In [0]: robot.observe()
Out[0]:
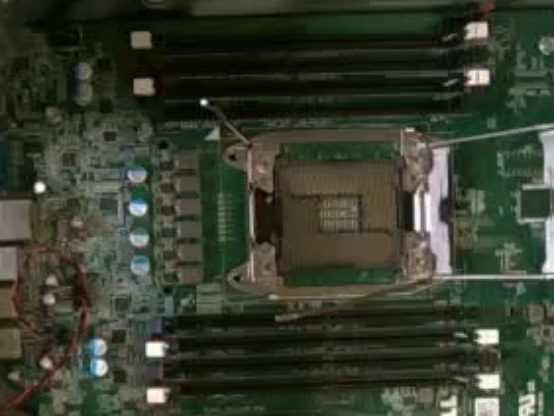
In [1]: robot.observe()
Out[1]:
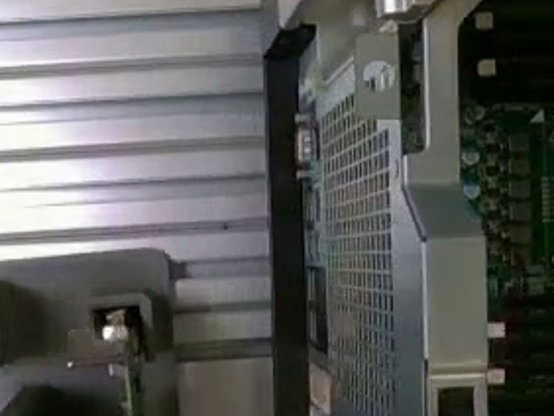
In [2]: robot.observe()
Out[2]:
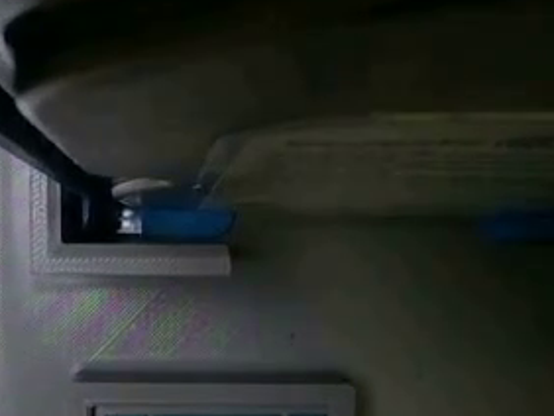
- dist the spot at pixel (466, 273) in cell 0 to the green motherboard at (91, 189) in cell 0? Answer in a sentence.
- The estimated distance from the green motherboard at (91, 189) in cell 0 to the spot at pixel (466, 273) in cell 0 is 0.180 m.
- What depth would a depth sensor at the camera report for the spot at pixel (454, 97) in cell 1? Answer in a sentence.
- The distance from the camera to the spot at pixel (454, 97) in cell 1 is 0.233 m.
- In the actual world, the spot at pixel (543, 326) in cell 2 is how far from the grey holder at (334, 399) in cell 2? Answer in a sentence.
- Measured point to point, the spot at pixel (543, 326) in cell 2 and the grey holder at (334, 399) in cell 2 are 0.049 m apart.
